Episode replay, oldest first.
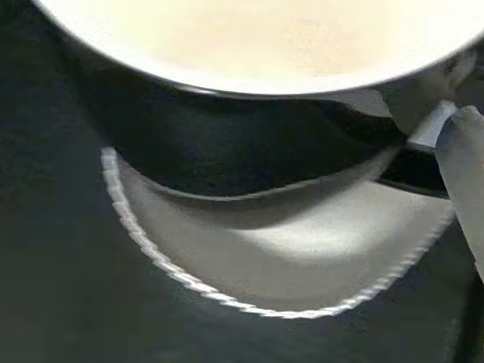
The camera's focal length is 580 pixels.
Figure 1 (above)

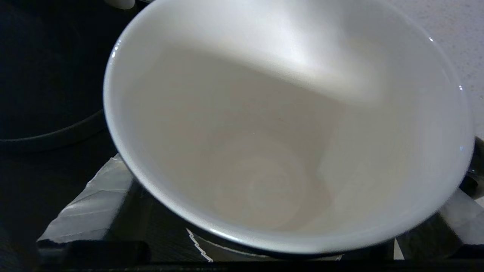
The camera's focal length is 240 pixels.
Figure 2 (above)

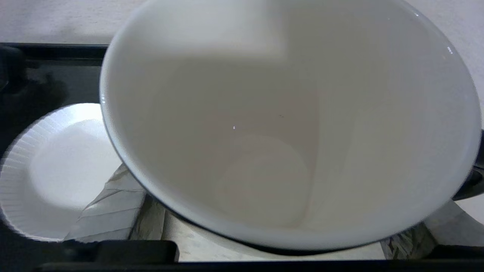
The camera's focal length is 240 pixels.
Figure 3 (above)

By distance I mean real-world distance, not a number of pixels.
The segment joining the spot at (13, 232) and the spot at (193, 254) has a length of 129 mm.
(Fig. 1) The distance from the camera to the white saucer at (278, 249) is 171 mm.
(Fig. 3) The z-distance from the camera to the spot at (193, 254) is 175 mm.
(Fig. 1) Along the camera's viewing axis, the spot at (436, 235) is 175 mm out.
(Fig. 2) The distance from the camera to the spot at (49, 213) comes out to 138 mm.
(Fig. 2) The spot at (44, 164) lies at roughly 149 mm from the camera.
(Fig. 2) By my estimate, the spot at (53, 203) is 140 mm from the camera.
